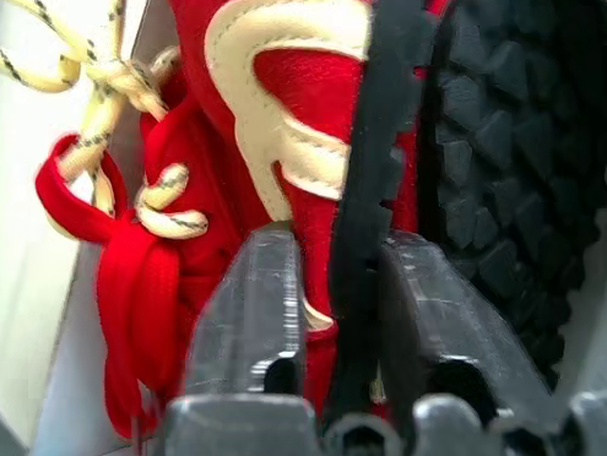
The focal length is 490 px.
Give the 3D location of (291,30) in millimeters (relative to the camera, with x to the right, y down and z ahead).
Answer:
(-2, -32, 77)

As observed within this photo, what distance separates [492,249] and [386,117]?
39 millimetres

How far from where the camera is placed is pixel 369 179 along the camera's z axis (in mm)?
83

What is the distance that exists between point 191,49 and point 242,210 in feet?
0.118

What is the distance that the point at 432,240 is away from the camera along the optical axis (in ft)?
0.312

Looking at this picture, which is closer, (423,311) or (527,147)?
(423,311)

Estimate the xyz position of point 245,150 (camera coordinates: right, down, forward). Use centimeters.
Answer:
(-1.1, -1.5, 9.3)

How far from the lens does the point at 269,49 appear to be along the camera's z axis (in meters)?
0.080

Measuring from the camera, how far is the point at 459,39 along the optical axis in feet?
0.295

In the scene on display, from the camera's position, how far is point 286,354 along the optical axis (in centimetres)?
6.1

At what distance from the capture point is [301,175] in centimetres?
8.5

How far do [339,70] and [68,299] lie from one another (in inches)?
3.58

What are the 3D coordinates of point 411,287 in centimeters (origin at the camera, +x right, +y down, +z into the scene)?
(1.7, 0.9, 7.6)

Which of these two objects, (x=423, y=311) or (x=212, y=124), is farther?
(x=212, y=124)

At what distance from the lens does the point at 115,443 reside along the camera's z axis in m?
0.145

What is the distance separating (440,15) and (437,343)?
6.0cm

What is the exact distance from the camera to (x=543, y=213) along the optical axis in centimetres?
10.6

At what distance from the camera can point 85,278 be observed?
12.2cm

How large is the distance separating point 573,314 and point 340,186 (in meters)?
0.074

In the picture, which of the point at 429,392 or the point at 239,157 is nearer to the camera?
the point at 429,392
